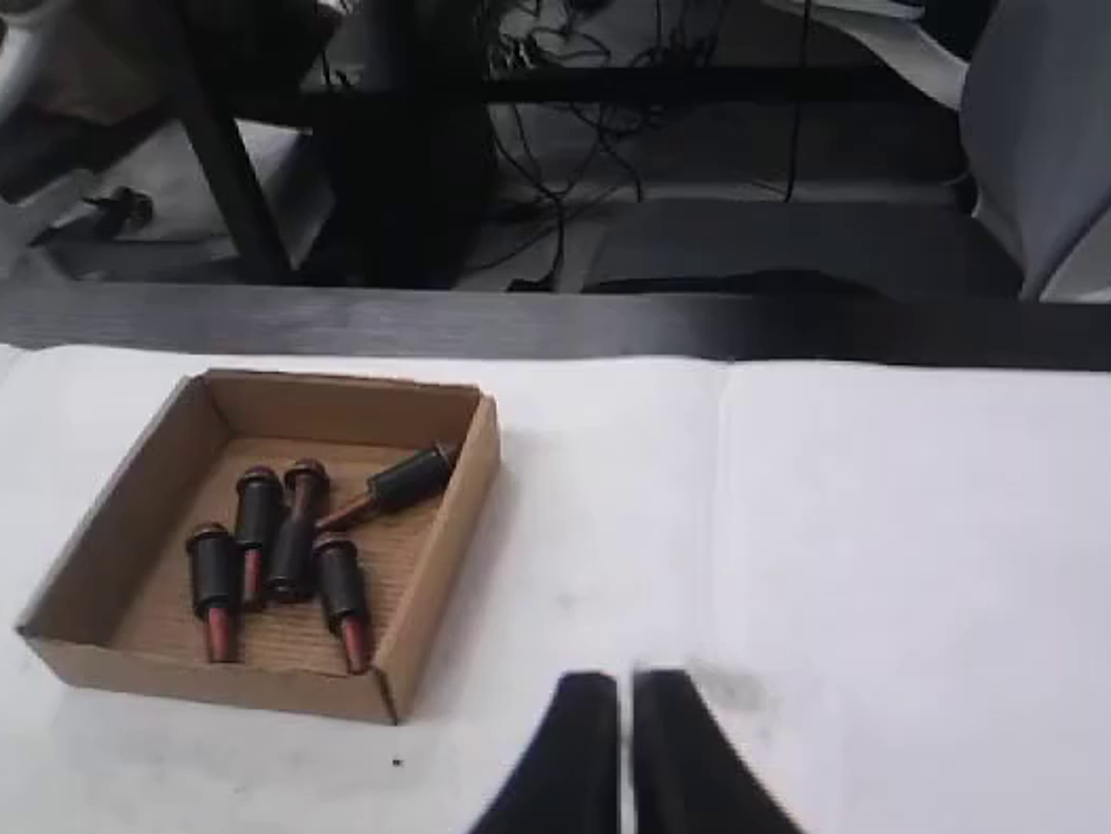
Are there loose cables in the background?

Yes, dark tangled cables

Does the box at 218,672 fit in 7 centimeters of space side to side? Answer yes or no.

no

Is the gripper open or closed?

The gripper is nearly closed, with only a narrow gap between its fingers.

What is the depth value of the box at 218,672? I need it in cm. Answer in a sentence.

The camera is 39.7 centimeters from the box at 218,672.

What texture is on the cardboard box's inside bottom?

Fine ridged lines

